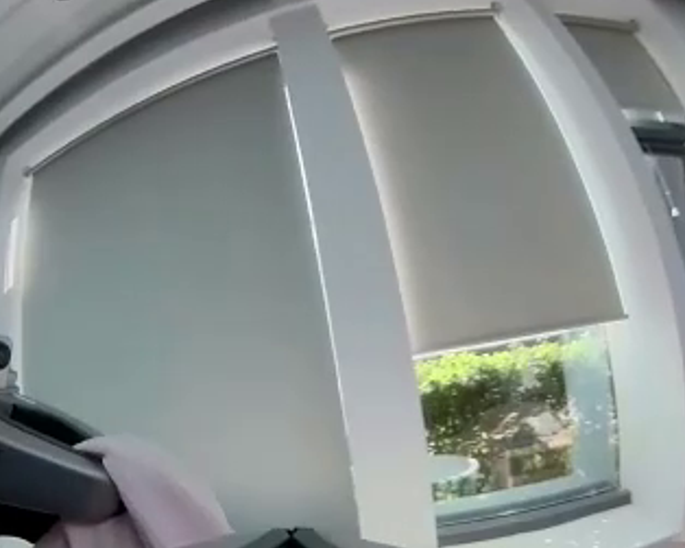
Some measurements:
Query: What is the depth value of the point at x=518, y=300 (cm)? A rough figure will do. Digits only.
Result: 100
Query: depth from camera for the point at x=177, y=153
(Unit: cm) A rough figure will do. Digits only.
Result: 132
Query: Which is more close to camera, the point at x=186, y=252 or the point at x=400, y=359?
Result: point at x=400, y=359
